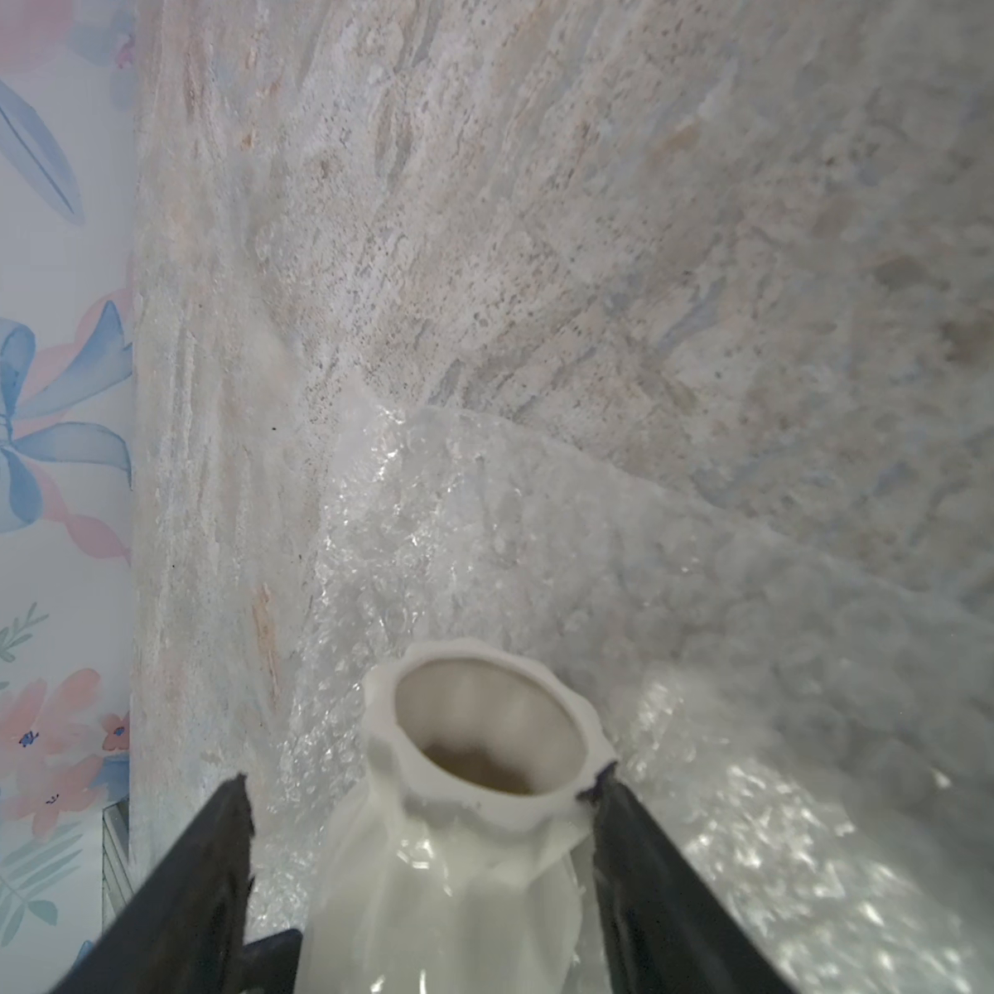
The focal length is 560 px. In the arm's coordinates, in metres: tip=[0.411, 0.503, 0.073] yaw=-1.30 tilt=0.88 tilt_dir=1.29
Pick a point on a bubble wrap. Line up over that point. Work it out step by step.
Bubble wrap: at (947, 809)
Where the gripper would land: (611, 721)
Offset right in the picture ≈ 0.059 m
Offset up in the picture ≈ 0.004 m
Picture right, in the arm's axes = (cos(yaw), sin(yaw)) = (cos(-1.30), sin(-1.30)) = (0.267, -0.964)
Picture up, in the arm's axes = (-sin(yaw), cos(yaw)) = (0.964, 0.267)
Move = offset right × picture right + offset up × picture up = 0.059 × (0.267, -0.964) + 0.004 × (0.964, 0.267) = (0.020, -0.056) m
New position = tip + move = (0.411, 0.503) + (0.020, -0.056) = (0.431, 0.447) m
Length of the move = √(0.020² + (-0.056)²) = 0.059 m
Lined up already (within 0.02 m)? 0.059 ≥ 0.02, so no
